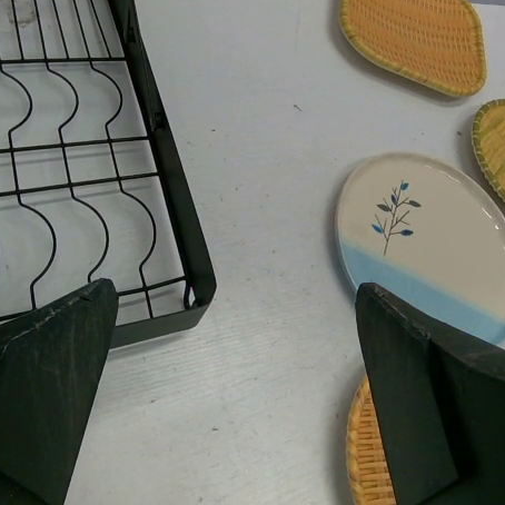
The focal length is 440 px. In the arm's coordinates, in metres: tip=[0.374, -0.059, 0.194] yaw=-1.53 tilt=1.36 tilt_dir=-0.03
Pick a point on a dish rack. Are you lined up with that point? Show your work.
Dish rack: at (43, 181)
Going straight down, the gripper lands at: (162, 377)
Offset right in the image ≈ -0.104 m
Offset up in the image ≈ 0.132 m
Image right, in the arm's axes = (cos(yaw), sin(yaw)) = (cos(-1.53), sin(-1.53)) = (0.041, -0.999)
Image up, in the arm's axes = (-sin(yaw), cos(yaw)) = (0.999, 0.041)
Move = offset right × image right + offset up × image up = -0.104 × (0.041, -0.999) + 0.132 × (0.999, 0.041) = (0.128, 0.109) m
Target = tip + move = (0.374, -0.059) + (0.128, 0.109) = (0.502, 0.050) m
Length of the move = √(0.128² + 0.109²) = 0.168 m
Lined up (within 0.02 m)? 0.168 ≥ 0.02, so no
